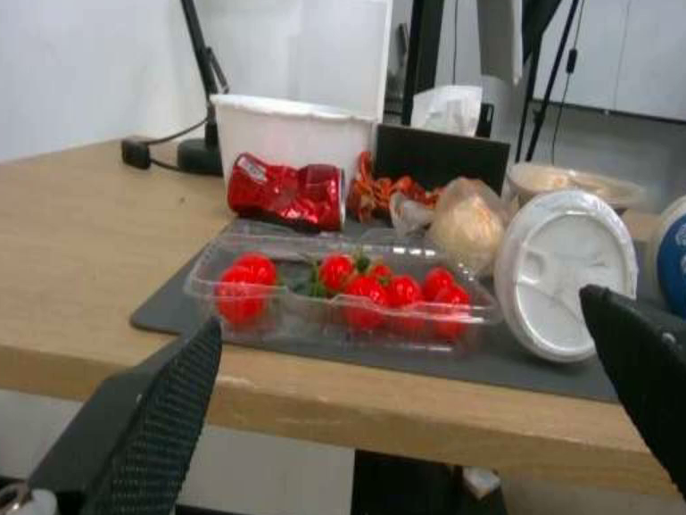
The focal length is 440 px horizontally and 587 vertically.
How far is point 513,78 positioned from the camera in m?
1.22

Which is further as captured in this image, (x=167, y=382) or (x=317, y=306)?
(x=317, y=306)

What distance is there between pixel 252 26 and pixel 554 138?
2.35m

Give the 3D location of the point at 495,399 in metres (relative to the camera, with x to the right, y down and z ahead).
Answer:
(0.086, 0.060, 0.238)

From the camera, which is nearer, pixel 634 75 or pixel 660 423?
pixel 660 423

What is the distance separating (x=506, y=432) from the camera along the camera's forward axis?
0.711 feet

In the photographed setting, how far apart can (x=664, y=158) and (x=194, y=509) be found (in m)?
3.10

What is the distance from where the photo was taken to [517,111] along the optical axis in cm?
266.3

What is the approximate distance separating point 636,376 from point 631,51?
282.3 centimetres

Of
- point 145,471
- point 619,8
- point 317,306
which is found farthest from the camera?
point 619,8

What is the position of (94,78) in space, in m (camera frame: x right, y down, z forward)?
(-0.472, -0.255, 0.851)

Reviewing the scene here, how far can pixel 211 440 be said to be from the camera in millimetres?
1010

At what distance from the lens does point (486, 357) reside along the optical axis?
0.27 metres

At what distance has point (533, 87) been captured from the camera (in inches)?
90.15

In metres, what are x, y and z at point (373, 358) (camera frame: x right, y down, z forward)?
(0.019, 0.046, 0.261)

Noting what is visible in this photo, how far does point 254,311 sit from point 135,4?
74.9 centimetres

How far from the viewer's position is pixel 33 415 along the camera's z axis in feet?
3.36

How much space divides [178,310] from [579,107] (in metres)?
2.67

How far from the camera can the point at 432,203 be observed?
1.762 feet

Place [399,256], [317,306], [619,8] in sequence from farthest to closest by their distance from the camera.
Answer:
[619,8]
[399,256]
[317,306]

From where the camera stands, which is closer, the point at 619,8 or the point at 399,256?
the point at 399,256

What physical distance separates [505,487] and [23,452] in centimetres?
129.3

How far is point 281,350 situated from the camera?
258 mm
